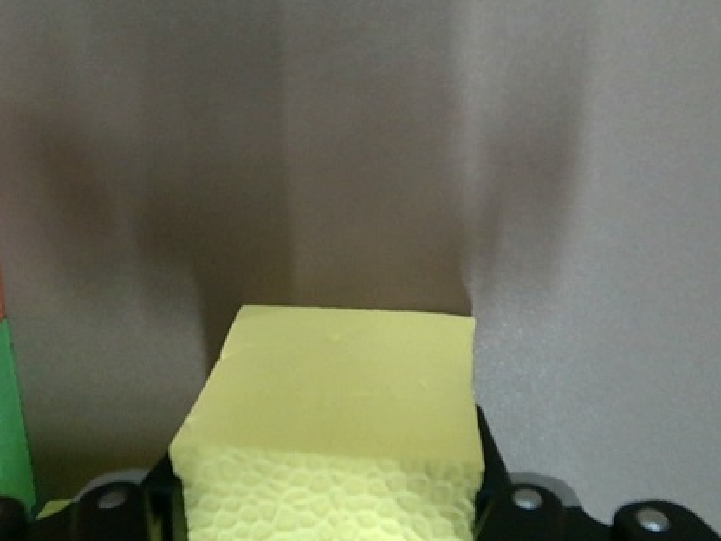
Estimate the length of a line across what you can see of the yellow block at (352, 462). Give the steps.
Real span ≈ 5.6 cm
Edge pixels: (174, 462), (480, 462)
Span in the image = 480 - 174 = 306 px
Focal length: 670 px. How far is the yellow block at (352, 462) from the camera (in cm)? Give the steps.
Depth = focal length × real span / span in the image = 670 × 5.6 / 306 = 12.3 cm
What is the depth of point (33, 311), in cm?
17.7
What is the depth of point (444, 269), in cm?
17.1
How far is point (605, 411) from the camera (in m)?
0.18
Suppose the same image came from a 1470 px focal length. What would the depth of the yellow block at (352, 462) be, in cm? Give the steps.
Depth = focal length × real span / span in the image = 1470 × 5.6 / 306 = 26.9 cm
